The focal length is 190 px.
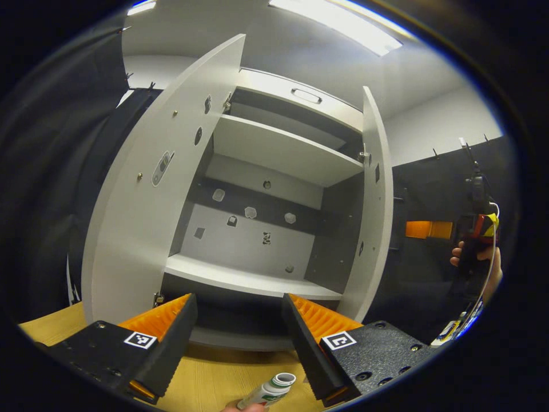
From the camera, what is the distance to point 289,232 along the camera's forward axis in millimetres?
689

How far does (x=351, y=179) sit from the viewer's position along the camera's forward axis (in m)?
0.589

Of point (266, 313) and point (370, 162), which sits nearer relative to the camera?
point (370, 162)

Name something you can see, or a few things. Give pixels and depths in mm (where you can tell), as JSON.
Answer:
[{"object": "counter", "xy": [221, 383]}, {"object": "cabinet", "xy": [255, 228], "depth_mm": 650}]

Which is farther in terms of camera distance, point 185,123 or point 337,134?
point 337,134

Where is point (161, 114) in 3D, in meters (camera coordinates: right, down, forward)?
(-0.112, -0.111, 0.141)

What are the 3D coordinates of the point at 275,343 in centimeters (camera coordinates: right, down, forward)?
(3.0, 45.7, 39.8)

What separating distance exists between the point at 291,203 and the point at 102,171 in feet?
2.914

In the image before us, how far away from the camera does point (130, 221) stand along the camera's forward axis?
0.146 m

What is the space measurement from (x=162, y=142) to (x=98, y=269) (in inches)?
6.66

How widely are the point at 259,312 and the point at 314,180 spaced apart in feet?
2.092

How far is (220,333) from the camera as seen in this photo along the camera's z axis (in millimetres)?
382

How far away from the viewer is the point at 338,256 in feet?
1.740

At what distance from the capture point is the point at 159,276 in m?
0.277

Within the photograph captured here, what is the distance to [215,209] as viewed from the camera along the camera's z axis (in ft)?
2.024

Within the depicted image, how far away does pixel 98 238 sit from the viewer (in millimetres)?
92

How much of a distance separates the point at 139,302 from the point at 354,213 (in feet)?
1.902

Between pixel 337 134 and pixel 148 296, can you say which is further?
pixel 337 134
